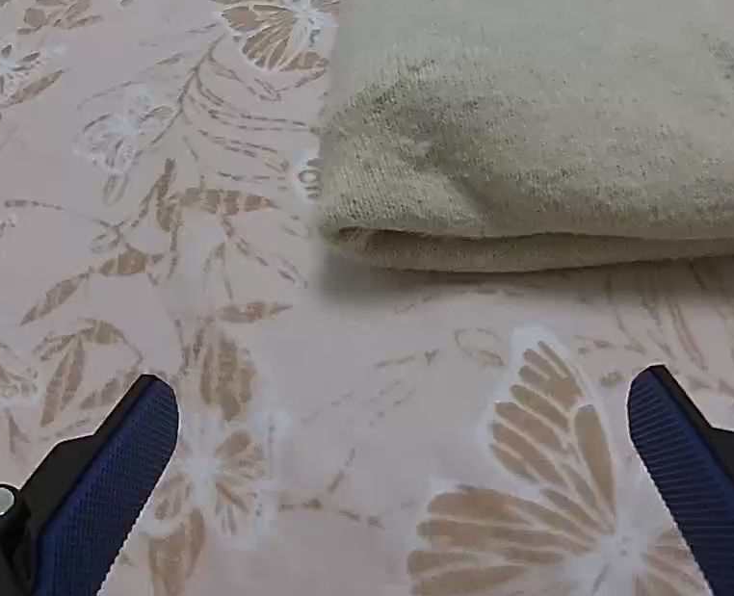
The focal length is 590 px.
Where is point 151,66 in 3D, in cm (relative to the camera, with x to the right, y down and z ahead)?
(-15.2, -15.5, 37.0)

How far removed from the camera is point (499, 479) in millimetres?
201

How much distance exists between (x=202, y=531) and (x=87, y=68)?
34.3cm

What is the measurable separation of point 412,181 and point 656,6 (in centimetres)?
16.3

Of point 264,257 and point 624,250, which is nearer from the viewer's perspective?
point 624,250

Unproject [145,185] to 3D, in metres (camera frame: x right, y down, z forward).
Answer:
(-0.121, -0.058, 0.304)

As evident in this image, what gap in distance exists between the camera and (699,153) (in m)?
0.194

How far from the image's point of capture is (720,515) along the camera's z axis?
74 millimetres

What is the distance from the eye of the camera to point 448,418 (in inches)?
8.47

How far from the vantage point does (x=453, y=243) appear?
235mm

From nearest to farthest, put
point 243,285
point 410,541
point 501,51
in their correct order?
1. point 410,541
2. point 501,51
3. point 243,285

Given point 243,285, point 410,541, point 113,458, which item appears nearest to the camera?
point 113,458

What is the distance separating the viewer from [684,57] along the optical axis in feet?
0.725

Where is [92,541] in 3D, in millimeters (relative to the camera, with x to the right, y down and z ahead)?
(-43, 40, 81)

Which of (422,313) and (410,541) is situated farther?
(422,313)

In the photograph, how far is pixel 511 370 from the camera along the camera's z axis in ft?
0.725

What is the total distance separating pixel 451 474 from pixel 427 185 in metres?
0.107

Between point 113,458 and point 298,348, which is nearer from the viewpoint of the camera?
point 113,458

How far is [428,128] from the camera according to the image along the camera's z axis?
0.216 meters

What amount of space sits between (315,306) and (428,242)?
0.179 feet

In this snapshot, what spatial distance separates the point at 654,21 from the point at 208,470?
278mm

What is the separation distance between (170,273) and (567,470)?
191 millimetres

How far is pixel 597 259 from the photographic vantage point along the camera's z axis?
0.753 ft
